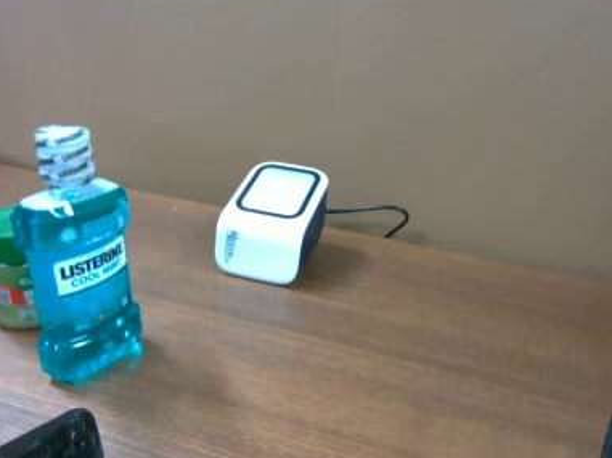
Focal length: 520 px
To set a sponge in the opposite half of the image from the mouthwash bottle at (69, 219), should the robot put it in the left or right half?
Answer:
Right.
If the green-lidded jar were pushed a little toward the right edge of the frame, would it get farther from the centre?
Answer:
No.
If this photo were printed as a transparency, would the green-lidded jar appear on the left or right when viewed face-up?
Answer:
Left.
